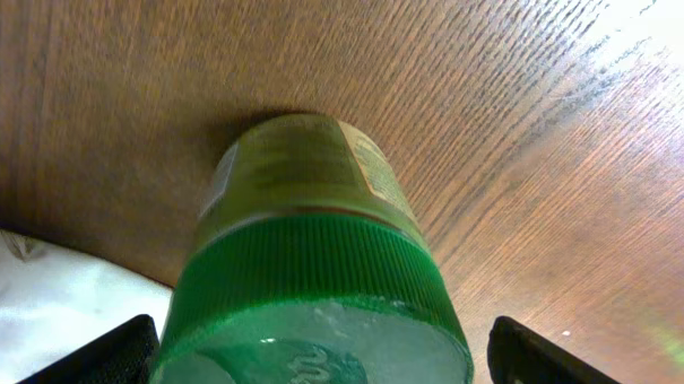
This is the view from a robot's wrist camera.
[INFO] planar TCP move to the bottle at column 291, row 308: left: 0.4 cm, then up: 2.8 cm
